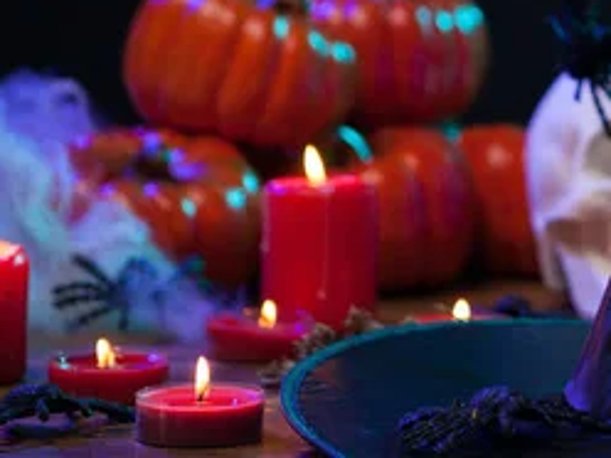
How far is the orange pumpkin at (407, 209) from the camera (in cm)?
159.2
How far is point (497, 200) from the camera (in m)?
1.642
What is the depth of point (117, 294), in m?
1.446
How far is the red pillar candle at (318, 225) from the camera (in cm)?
141.5
